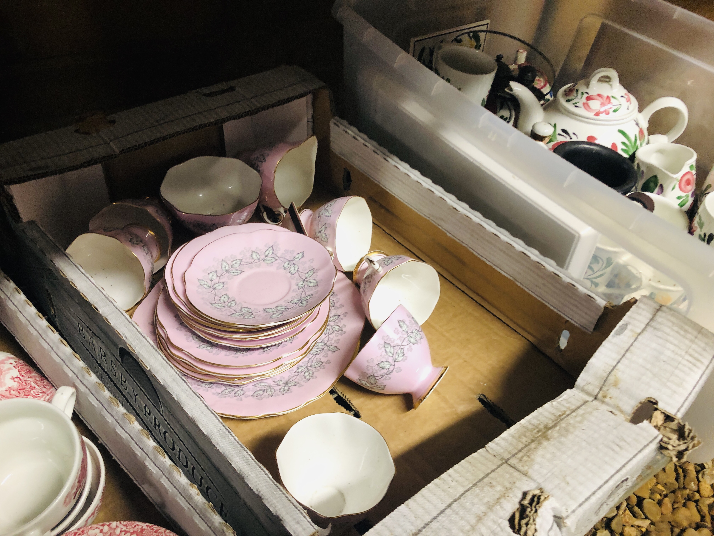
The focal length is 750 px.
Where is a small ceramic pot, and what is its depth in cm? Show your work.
Pixel: (336, 467)
Edge pixels: (288, 430), (378, 502)
Size in the image = √((378 − 288)² + (502 − 430)²) = 115 px
True size ≈ 10.3 cm
Depth = focal length × true size / size in the image = 750 × 10.3 / 115 = 67.2 cm
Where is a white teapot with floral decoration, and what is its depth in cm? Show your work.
Pixel: (597, 114)
Edge pixels: (521, 106), (687, 119)
Size in the image = √((687 − 521)² + (119 − 106)²) = 167 px
True size ≈ 19.1 cm
Depth = focal length × true size / size in the image = 750 × 19.1 / 167 = 85.8 cm
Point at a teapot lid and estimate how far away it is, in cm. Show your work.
Pixel: (598, 98)
Edge pixels: (558, 95), (636, 100)
Size in the image = √((636 − 558)² + (100 − 95)²) = 78 px
True size ≈ 9.0 cm
Depth = focal length × true size / size in the image = 750 × 9.0 / 78 = 86.5 cm
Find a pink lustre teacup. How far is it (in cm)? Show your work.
Pixel: (397, 360)
Edge pixels: (374, 334), (428, 394)
Size in the image = √((428 − 374)² + (394 − 334)²) = 81 px
True size ≈ 7.6 cm
Depth = focal length × true size / size in the image = 750 × 7.6 / 81 = 70.4 cm
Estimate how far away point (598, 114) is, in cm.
86.1
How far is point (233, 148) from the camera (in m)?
0.907
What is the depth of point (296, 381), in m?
0.723
